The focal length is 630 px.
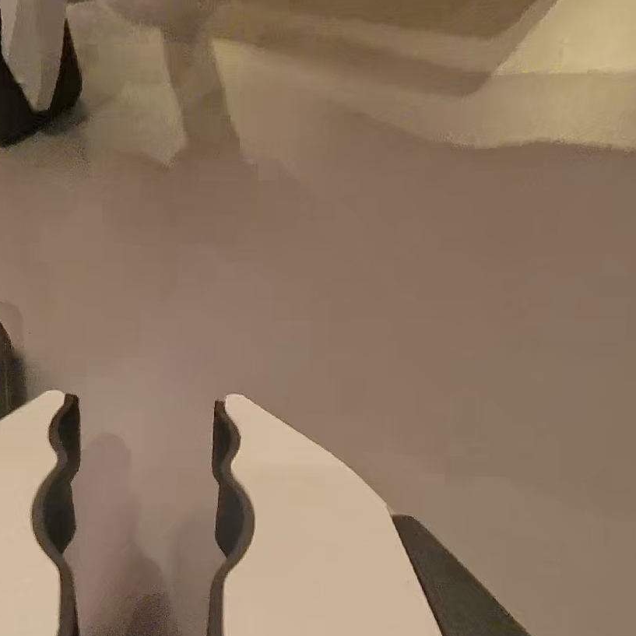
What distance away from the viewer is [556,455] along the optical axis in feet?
0.589

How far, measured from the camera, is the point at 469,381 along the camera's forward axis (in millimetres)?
193

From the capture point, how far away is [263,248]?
0.222 meters

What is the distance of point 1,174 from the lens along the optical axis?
0.791ft

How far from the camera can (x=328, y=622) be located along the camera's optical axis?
0.073m

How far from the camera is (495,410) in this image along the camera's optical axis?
0.187m

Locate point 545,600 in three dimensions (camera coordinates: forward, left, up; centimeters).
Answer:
(15.5, -5.1, -6.8)

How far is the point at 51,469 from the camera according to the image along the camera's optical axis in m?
0.091

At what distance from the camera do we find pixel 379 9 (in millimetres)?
308

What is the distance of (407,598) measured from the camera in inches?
3.14
